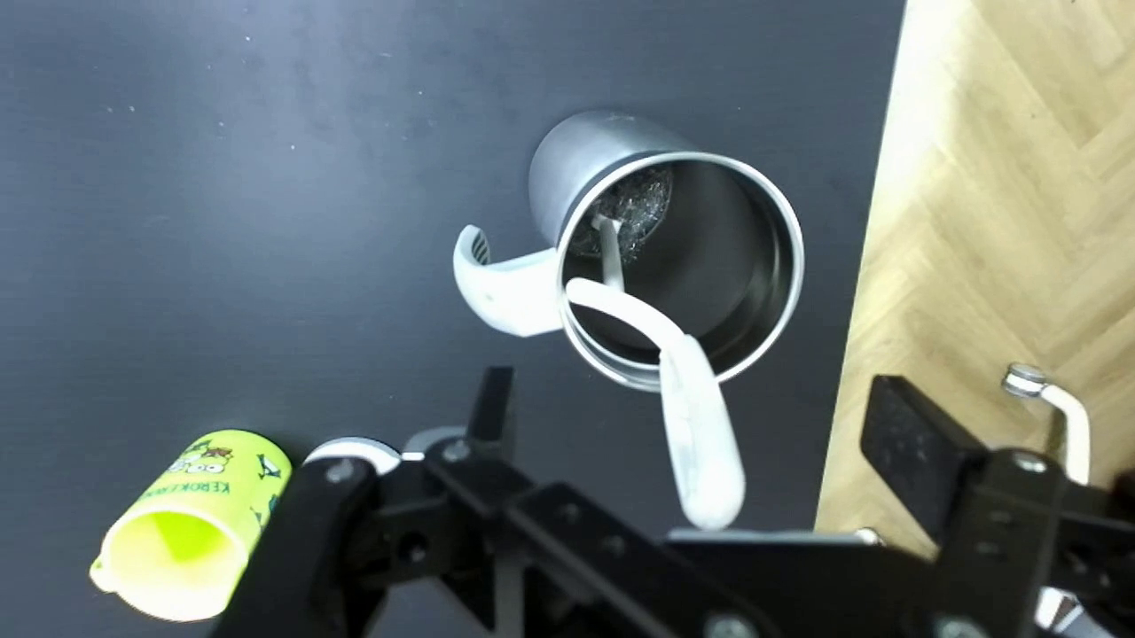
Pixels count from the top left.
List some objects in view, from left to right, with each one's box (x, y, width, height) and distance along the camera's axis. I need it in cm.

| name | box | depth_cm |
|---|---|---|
| yellow plastic cup | [90, 430, 202, 191] | 45.2 |
| stainless steel mug | [453, 112, 351, 280] | 22.2 |

